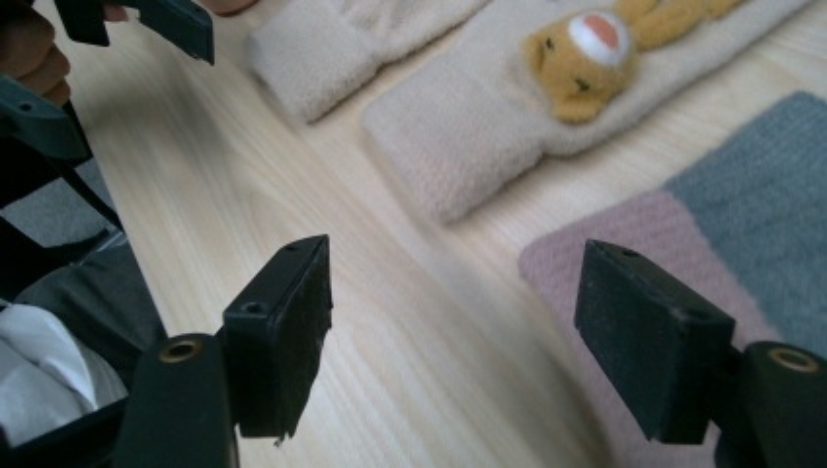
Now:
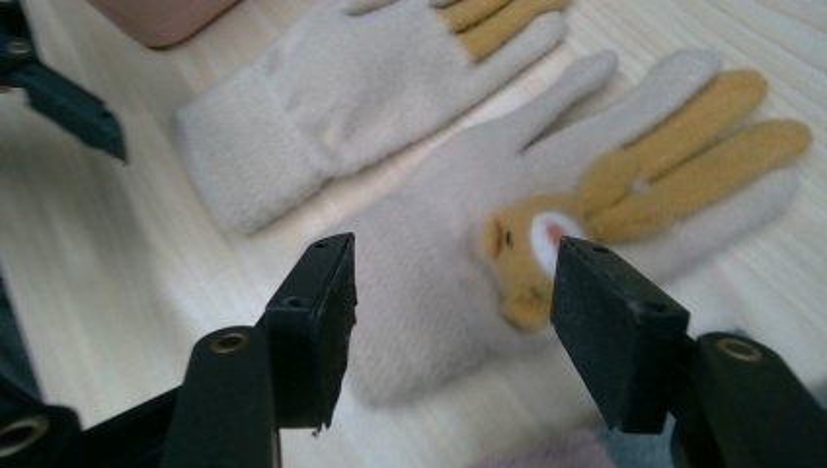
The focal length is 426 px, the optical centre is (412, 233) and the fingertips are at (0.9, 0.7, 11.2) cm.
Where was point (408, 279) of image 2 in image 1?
[461, 106]
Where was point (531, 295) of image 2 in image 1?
[578, 88]
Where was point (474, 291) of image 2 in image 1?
[523, 106]
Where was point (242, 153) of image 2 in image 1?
[306, 50]
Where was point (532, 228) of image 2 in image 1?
[570, 24]
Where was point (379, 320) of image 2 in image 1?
[437, 137]
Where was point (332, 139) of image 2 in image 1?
[382, 29]
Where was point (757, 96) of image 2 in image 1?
out of view
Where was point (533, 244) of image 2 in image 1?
[572, 35]
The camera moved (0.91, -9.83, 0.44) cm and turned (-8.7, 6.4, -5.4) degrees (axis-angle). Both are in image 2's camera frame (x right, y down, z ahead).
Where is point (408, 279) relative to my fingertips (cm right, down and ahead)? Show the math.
Same point in image 1: (461, 106)
Lens distortion: small
With the camera's turn undone = (461, 106) rotated by (8.7, -6.4, 5.4) degrees = (430, 36)
Shift in y = 36 - 279 = -243 px
Pixels from centre = 36 - 233 = -197 px
Depth = (focal length * move down - pixels from centre * move ahead) / shift = (426 * (-9.83) - (-197) * 0.44) / (-243) = (-4187.58 - (-86.68)) / (-243) = -4100.9 / (-243) = 16.9 cm
Right of the camera = (x - centre x) * depth / focal length = (408 - 412) * 16.9 / 426 = -0.2 cm
Down from the camera = (y - centre y) * depth / focal length = (279 - 233) * 16.9 / 426 = 1.8 cm
From the fingertips = (right, down, depth) - fingertips = (-0.2, 1.8, 16.9) - (0.9, 0.7, 11.2) = (-1.1, 1.1, 5.7) cm
Between the fingers? no
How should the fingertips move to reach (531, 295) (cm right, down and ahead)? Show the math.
Same point in image 1: (578, 88)
Lens distortion: small
With the camera's turn undone = (578, 88) rotated by (8.7, -6.4, 5.4) degrees = (550, 34)
Shift in y = 34 - 295 = -261 px
Pixels from centre = 34 - 233 = -199 px
Depth = (focal length * move down - pixels from centre * move ahead) / shift = (426 * (-9.83) - (-199) * 0.44) / (-261) = (-4187.58 - (-87.56)) / (-261) = -4100.02 / (-261) = 15.7 cm
Right of the camera = (x - centre x) * depth / focal length = (531 - 412) * 15.7 / 426 = 4.4 cm
Down from the camera = (y - centre y) * depth / focal length = (295 - 233) * 15.7 / 426 = 2.3 cm
From the fingertips = (right, down, depth) - fingertips = (4.4, 2.3, 15.7) - (0.9, 0.7, 11.2) = (3.5, 1.6, 4.5) cm
Between the fingers? no
